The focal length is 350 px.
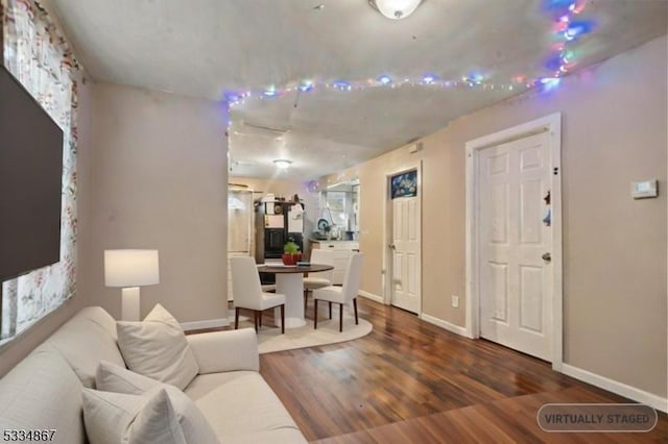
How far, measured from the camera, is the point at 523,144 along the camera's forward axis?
334cm

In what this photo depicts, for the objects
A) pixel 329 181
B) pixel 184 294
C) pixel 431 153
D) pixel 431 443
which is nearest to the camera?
pixel 431 443

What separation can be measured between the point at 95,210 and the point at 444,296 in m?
3.89

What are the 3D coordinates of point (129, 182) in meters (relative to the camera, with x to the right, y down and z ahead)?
(-2.09, -0.40, 3.54)

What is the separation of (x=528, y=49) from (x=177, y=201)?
3.49 meters

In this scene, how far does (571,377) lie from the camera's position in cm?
276

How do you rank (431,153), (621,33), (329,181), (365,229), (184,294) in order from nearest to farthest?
(621,33) < (184,294) < (431,153) < (365,229) < (329,181)

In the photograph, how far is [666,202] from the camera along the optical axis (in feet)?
7.39

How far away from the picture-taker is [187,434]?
2.93 feet

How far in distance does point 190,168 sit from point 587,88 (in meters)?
3.76

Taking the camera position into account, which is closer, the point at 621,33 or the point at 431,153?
the point at 621,33

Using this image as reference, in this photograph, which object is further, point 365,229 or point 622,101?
point 365,229

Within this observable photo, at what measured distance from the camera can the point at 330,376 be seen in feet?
9.03

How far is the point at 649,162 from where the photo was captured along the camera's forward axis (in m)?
2.35

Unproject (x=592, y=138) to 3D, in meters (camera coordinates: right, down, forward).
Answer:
(2.00, -0.65, 2.68)

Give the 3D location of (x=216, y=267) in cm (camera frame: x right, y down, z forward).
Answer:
(-132, 51, 389)

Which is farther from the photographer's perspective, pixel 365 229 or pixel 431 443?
pixel 365 229

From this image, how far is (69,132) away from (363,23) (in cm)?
212

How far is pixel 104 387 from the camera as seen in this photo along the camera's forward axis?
109 cm

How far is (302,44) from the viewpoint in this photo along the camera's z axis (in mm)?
2518

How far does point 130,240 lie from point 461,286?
11.7 feet

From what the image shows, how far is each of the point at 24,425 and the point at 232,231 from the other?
5774 millimetres

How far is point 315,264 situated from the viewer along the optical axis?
511 cm
